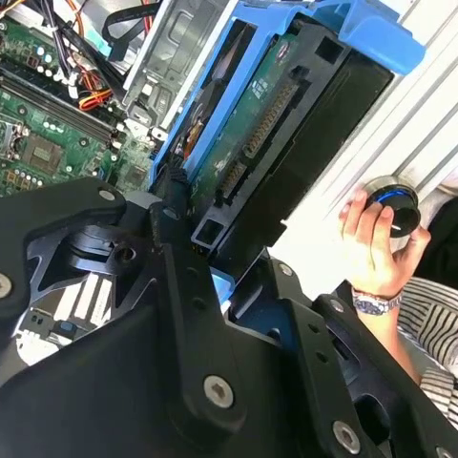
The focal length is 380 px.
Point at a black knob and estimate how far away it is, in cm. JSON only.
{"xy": [389, 191], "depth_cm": 45.4}
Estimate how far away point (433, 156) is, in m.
0.457
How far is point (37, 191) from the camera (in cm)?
9.4
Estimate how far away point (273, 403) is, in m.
0.074
